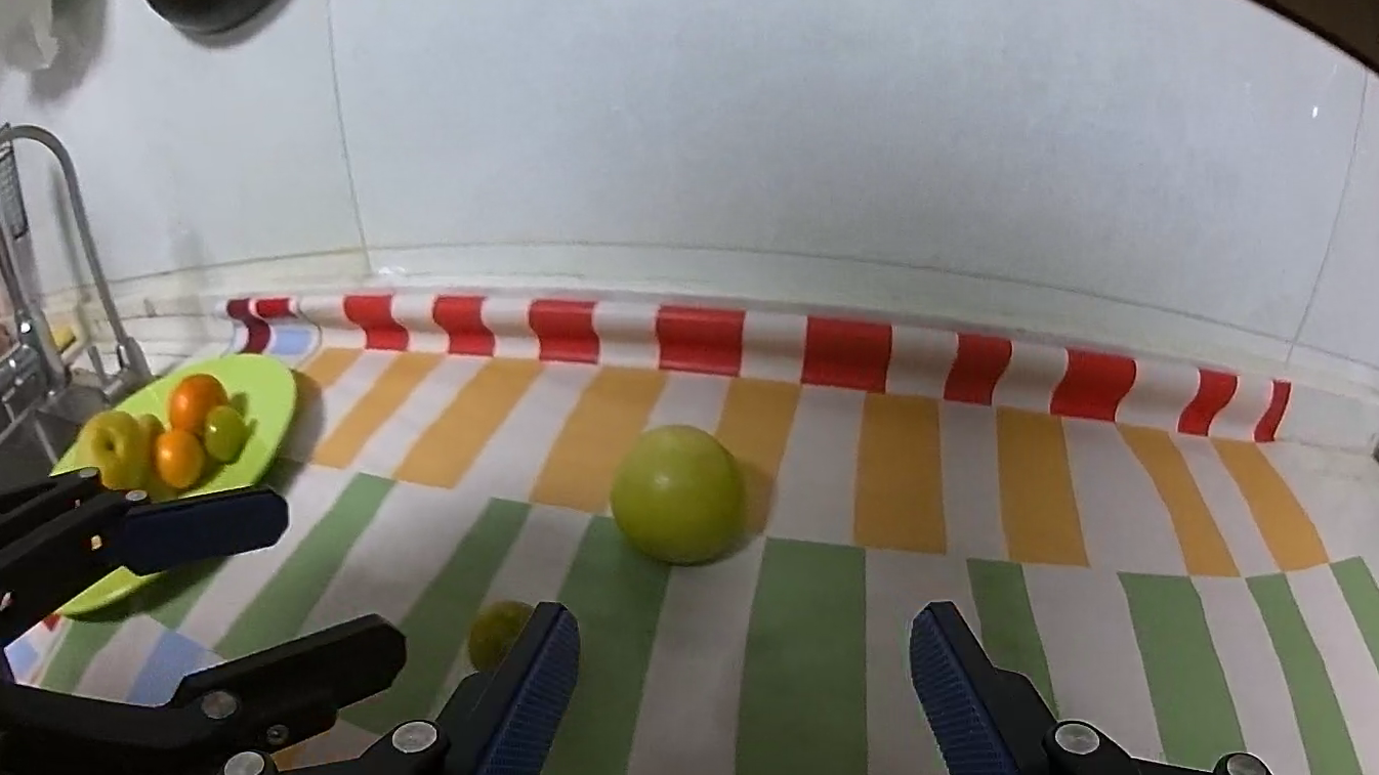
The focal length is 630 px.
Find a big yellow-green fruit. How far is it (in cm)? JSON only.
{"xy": [675, 492], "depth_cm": 21.3}
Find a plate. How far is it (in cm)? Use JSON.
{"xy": [260, 386], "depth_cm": 29.6}
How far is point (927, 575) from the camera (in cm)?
22.6
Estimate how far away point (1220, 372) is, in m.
0.280
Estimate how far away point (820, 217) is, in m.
0.296
